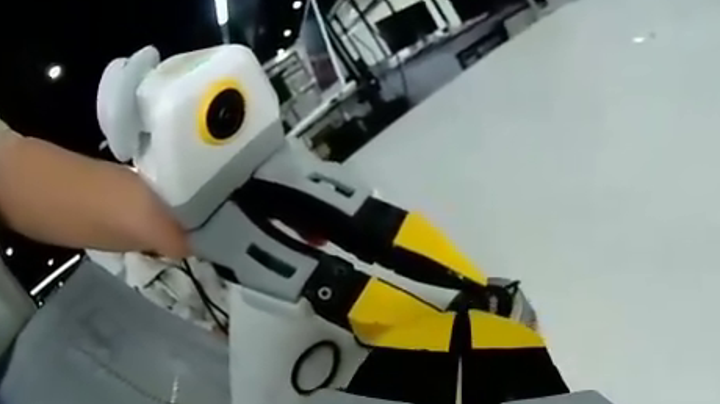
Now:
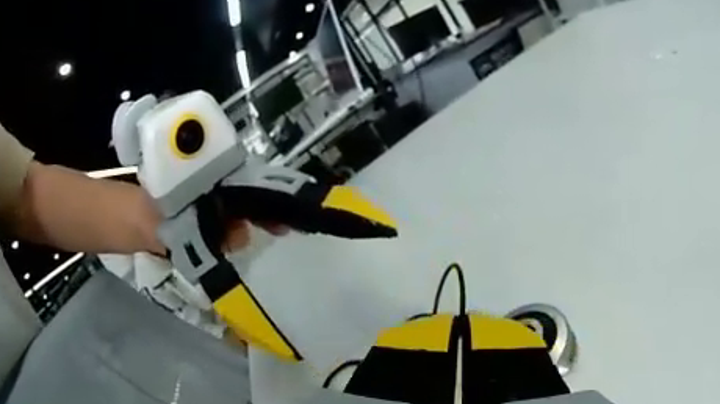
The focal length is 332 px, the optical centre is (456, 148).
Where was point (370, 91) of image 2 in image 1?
[352, 84]
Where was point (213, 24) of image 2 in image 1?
[201, 23]
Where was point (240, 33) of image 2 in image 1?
[227, 31]
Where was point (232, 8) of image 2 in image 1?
[219, 7]
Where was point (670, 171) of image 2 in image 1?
[648, 149]
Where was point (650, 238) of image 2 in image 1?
[626, 215]
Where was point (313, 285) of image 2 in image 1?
hidden
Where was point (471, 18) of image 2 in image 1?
[458, 12]
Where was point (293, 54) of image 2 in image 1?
[281, 51]
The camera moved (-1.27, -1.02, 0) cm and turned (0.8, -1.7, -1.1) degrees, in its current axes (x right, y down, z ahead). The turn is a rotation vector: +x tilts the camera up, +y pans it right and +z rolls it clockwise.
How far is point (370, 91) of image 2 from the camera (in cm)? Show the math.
Match in image 1: (352, 84)
Lens distortion: small
With the camera's turn undone = (352, 84) rotated by (-0.8, 1.7, 1.1) degrees = (364, 87)
Shift in x = 364 - 370 = -6 px, too small to triangulate
Estimated depth: about 70.3 cm
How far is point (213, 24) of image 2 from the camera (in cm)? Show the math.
Match in image 1: (201, 23)
Lens distortion: too large to triangulate
Estimated depth: about 292.8 cm
